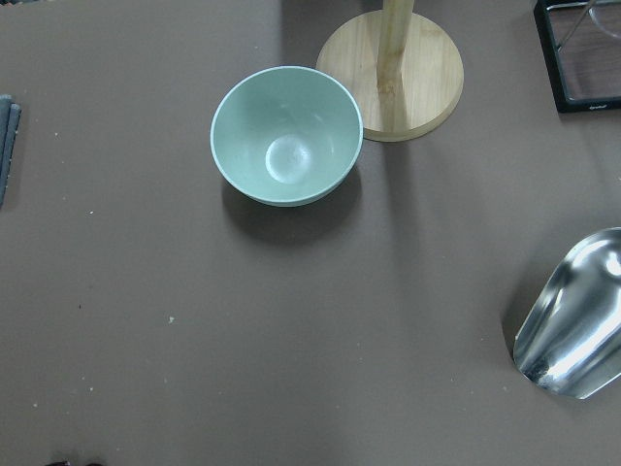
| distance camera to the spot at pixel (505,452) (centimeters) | 36 |
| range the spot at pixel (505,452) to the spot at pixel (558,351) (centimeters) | 9 |
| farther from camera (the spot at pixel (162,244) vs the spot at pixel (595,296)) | spot at pixel (162,244) |
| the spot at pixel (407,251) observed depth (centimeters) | 41 |
